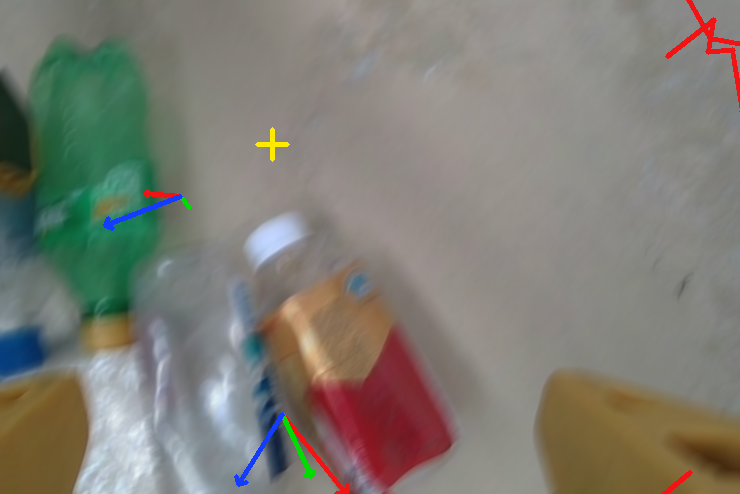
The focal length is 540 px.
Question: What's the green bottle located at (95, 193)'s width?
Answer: 2 inches

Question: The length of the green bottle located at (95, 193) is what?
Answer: 6 inches

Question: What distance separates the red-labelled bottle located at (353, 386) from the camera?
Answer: 9 inches

